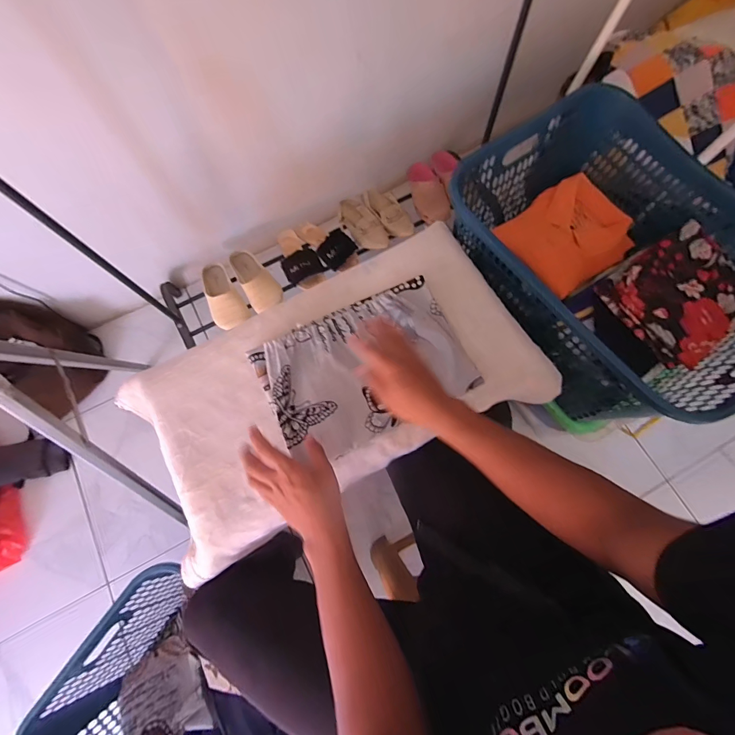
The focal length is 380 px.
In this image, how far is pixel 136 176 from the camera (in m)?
0.943

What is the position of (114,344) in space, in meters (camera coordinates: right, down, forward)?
(-0.864, -0.077, 1.285)

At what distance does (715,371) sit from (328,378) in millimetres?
649

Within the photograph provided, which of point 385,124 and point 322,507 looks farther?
point 385,124

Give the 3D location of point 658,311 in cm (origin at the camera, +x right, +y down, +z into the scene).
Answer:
(52.3, -10.1, 67.7)

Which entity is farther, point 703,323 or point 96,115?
point 96,115

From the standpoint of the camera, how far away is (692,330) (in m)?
0.678

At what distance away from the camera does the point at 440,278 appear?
684 mm

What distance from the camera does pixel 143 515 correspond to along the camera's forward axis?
3.656ft

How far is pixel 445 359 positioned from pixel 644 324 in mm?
383

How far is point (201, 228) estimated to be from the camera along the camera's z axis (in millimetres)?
1125

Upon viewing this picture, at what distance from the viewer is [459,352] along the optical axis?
0.618 metres

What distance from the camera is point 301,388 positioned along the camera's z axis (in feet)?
1.966

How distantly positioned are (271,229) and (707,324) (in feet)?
3.988

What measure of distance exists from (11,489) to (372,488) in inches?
43.61

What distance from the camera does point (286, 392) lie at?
0.588 metres

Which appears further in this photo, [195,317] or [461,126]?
[195,317]

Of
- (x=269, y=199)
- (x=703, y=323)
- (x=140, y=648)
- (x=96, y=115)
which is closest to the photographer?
(x=703, y=323)

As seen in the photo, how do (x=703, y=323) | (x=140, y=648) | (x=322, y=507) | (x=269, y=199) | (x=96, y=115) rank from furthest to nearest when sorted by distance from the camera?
(x=269, y=199) → (x=140, y=648) → (x=96, y=115) → (x=703, y=323) → (x=322, y=507)

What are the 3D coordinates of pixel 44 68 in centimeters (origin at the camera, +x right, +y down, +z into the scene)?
(-56.0, -51.8, 65.2)

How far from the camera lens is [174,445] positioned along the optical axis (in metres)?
0.607

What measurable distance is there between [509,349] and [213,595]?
616 mm

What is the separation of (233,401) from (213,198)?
0.739 metres
